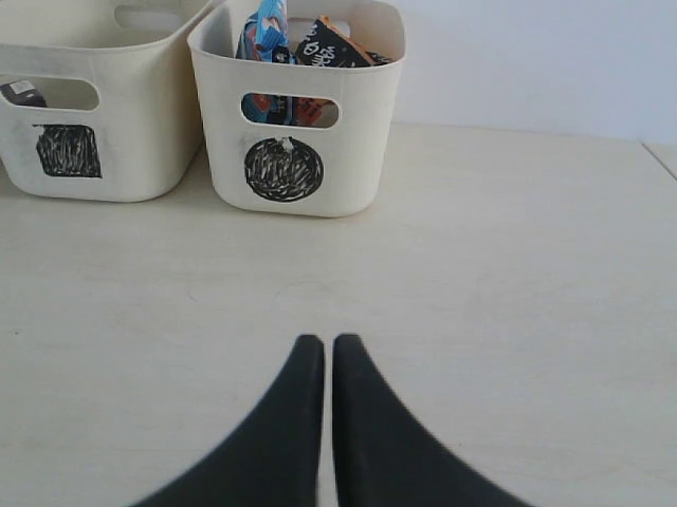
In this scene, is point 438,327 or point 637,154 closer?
point 438,327

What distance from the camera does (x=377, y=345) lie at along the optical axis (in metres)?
0.356

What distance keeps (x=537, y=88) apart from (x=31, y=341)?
0.572m

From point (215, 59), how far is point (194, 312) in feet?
0.611

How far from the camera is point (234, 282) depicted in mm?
400

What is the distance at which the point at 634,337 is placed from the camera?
37.7 centimetres

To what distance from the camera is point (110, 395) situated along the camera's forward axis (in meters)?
0.313

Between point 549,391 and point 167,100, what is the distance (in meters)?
0.393

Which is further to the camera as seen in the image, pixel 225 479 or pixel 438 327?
pixel 438 327

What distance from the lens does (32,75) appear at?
0.407m

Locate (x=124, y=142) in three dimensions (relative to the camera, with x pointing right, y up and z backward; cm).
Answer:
(-18.3, 7.7, -45.0)

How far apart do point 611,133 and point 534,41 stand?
0.160 meters

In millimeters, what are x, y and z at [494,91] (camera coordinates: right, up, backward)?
(189, 169, -629)

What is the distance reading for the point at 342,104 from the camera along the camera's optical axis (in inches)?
15.70

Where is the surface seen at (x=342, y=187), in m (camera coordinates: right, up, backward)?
(0.004, 0.039, -0.452)

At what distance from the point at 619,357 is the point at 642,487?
0.315ft

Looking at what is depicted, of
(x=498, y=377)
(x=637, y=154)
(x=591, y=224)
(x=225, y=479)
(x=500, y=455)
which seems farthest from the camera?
(x=637, y=154)

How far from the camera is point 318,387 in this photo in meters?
0.092

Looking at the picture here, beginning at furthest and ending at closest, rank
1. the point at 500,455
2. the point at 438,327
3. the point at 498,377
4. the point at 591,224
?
the point at 591,224 → the point at 438,327 → the point at 498,377 → the point at 500,455

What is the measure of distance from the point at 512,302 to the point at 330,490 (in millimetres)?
203

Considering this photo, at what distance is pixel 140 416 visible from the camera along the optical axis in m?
0.303

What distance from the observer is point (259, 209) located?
0.472 m

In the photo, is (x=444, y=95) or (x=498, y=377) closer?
(x=498, y=377)
